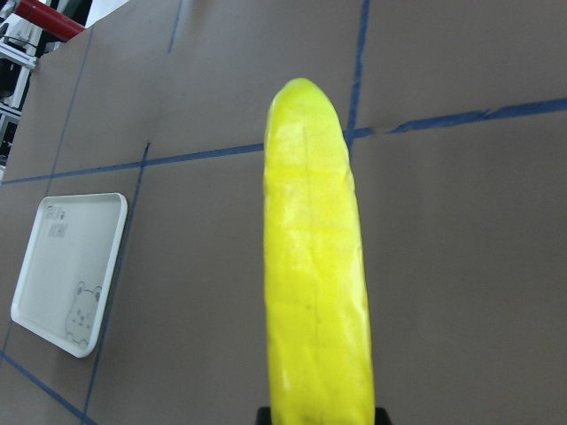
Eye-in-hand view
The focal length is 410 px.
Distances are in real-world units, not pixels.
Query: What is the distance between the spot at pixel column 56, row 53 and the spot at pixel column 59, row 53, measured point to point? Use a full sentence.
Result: The straight-line distance between the spot at pixel column 56, row 53 and the spot at pixel column 59, row 53 is 0.029 m.
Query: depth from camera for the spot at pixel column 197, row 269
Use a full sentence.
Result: The spot at pixel column 197, row 269 has a depth from the camera of 0.524 m.
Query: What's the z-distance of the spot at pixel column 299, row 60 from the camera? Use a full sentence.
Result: The camera sees the spot at pixel column 299, row 60 at a depth of 0.499 m.
